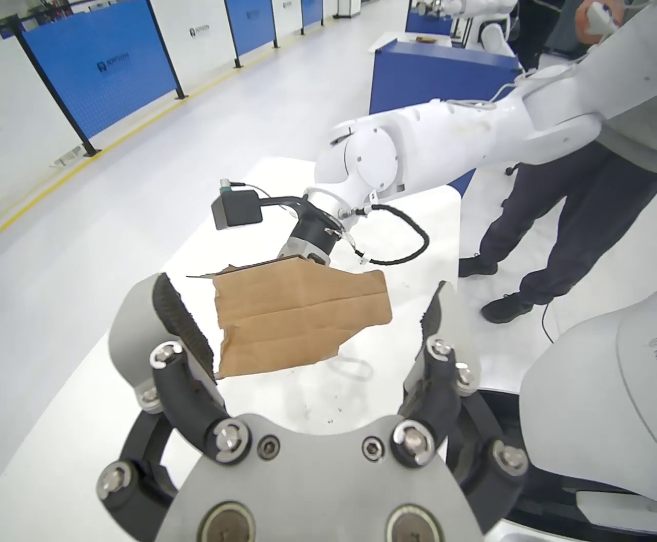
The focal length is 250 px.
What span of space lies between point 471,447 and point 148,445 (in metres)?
0.100

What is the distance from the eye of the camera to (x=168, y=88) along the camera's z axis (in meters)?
2.750

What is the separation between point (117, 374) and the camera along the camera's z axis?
1.274ft

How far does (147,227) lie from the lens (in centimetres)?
158.4

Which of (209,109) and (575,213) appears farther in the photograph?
(209,109)

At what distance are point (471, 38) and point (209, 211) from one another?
2.201 m

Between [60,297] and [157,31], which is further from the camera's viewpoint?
[157,31]

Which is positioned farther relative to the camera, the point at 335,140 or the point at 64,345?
the point at 64,345

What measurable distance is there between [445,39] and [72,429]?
294.8 cm

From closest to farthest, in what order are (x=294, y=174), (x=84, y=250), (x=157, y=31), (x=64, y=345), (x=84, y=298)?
(x=294, y=174), (x=64, y=345), (x=84, y=298), (x=84, y=250), (x=157, y=31)

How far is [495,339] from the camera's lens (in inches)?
42.19

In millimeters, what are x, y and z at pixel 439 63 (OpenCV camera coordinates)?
(521, -918, 1004)

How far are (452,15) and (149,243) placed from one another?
2344 millimetres

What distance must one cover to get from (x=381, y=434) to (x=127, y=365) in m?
0.075

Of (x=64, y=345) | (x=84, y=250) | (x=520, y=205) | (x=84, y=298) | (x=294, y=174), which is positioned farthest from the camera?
(x=84, y=250)

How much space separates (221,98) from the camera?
9.431 ft

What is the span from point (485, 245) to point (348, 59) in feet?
13.227

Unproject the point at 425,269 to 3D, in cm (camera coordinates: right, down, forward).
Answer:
(21.6, -1.4, 49.7)

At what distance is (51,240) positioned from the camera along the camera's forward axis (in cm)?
153.9

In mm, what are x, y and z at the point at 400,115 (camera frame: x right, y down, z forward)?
(96, -191, 285)

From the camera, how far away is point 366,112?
2501 mm

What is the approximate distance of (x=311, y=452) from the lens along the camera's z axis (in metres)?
0.057

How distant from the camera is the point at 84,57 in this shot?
1.893 meters
